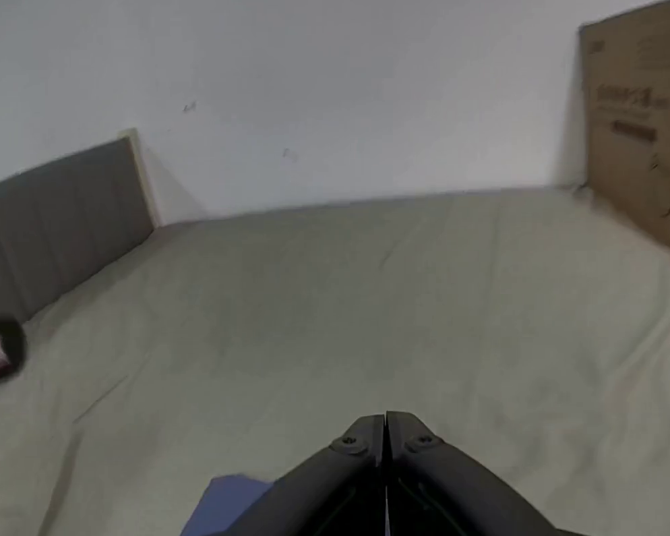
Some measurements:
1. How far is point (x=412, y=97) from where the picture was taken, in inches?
approximately 39.6 inches
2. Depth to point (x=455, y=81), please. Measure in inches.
approximately 37.6 inches
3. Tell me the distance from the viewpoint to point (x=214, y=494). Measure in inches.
approximately 12.1 inches
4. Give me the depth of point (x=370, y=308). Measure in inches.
approximately 22.9 inches
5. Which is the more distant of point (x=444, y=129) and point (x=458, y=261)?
point (x=444, y=129)
